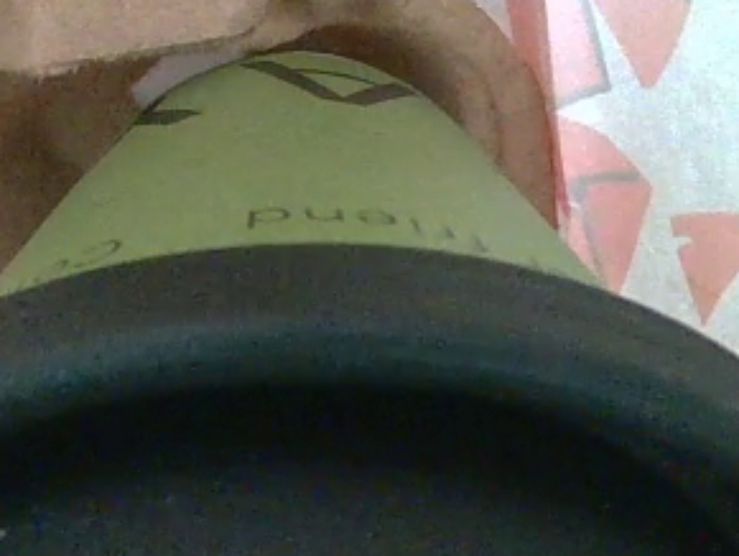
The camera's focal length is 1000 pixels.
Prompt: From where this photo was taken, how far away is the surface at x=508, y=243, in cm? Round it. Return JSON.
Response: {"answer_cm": 8}

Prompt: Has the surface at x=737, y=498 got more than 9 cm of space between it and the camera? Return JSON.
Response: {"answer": false}

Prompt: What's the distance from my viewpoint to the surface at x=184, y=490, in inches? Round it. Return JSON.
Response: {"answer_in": 2}

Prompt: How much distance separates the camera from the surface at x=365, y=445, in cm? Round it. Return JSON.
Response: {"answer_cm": 6}

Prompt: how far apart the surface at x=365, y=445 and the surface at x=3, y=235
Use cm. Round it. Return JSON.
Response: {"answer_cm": 10}

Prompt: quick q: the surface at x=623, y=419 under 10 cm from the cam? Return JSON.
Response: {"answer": true}

